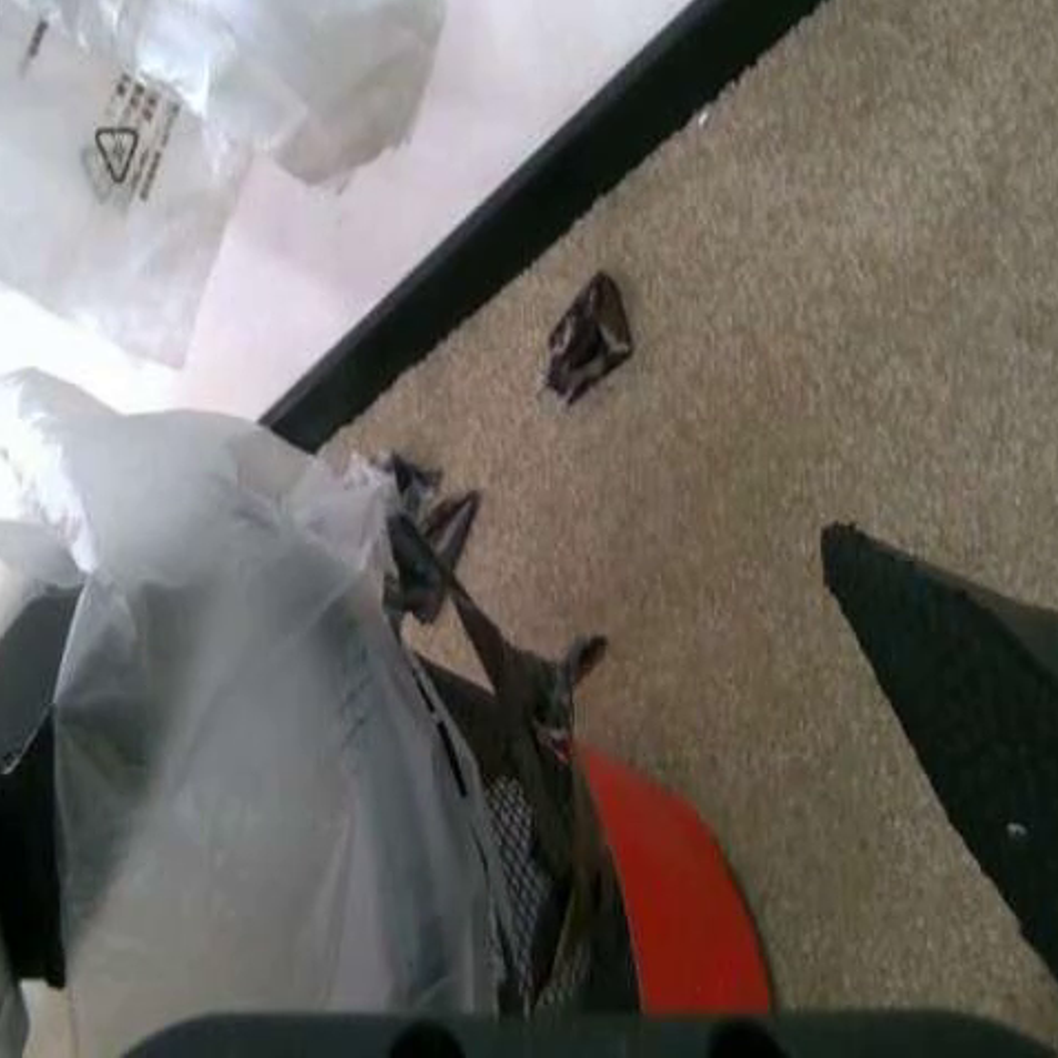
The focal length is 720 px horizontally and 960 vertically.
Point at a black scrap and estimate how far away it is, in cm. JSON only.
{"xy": [588, 342], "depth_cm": 42.1}
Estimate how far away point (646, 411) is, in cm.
39.8
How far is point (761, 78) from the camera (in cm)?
39.5
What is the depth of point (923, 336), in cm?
32.1
